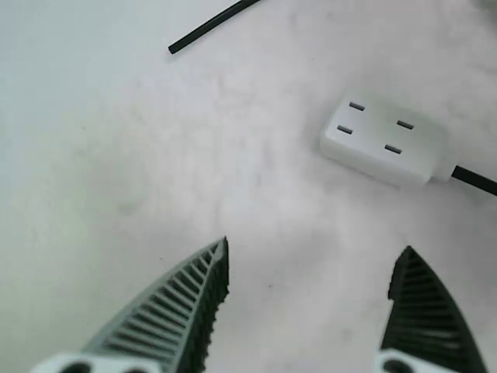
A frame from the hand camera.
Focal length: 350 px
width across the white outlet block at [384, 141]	3.6cm.
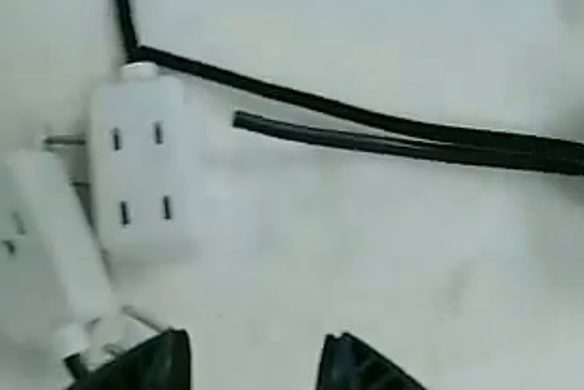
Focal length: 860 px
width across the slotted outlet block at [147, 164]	2.9cm.
